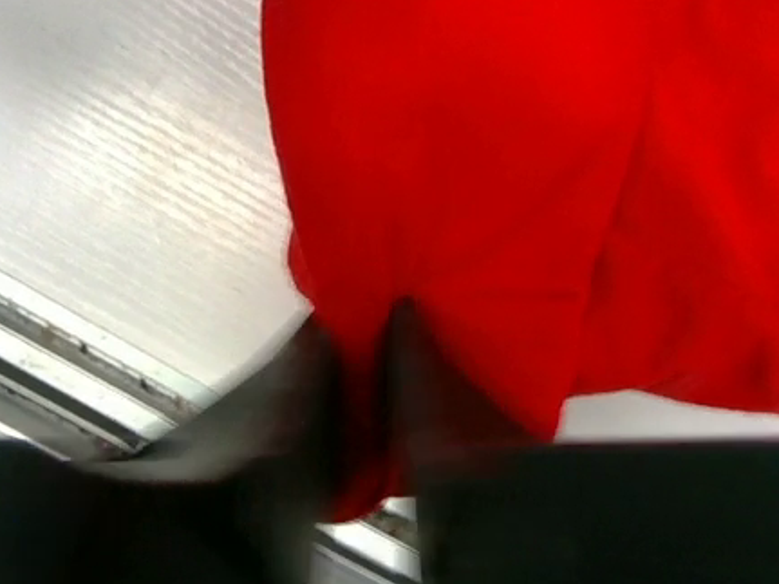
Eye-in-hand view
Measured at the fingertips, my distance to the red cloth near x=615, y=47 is 3.5 in.
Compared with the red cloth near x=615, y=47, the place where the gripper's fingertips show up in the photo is lower.
